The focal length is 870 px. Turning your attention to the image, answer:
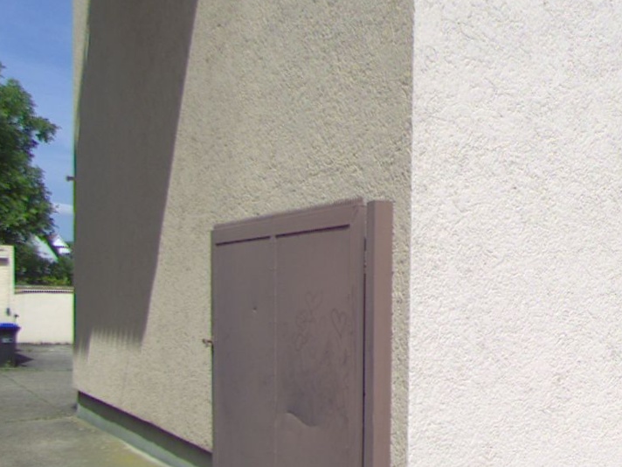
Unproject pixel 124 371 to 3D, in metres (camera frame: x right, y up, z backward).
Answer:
(-1.89, -1.38, -9.37)

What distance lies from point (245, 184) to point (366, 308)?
2099mm

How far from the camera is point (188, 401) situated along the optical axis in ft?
24.1

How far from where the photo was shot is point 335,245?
15.5 feet

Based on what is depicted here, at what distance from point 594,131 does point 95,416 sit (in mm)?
7786

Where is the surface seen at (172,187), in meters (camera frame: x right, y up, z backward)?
(-1.15, 0.36, -7.91)

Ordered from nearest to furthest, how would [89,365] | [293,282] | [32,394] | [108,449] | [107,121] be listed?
[293,282] < [108,449] < [107,121] < [89,365] < [32,394]

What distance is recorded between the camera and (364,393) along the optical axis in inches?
173

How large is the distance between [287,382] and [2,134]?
36.2 meters

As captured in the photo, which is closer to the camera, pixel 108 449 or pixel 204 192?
pixel 204 192

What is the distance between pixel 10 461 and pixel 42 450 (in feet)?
1.84

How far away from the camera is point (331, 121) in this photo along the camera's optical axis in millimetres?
5086

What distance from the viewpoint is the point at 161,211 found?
8.21 m

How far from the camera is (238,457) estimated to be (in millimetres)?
5801

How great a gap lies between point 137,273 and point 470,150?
5.26 metres

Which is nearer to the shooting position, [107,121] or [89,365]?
[107,121]

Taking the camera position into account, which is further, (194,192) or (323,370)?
(194,192)

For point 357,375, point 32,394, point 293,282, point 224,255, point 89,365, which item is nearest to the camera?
point 357,375

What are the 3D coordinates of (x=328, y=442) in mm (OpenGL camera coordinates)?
(99, -1092, -4705)

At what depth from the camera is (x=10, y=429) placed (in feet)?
34.9

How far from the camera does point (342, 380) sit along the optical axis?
4.58 metres

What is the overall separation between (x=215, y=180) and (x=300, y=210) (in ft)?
6.22

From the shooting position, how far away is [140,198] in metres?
8.95
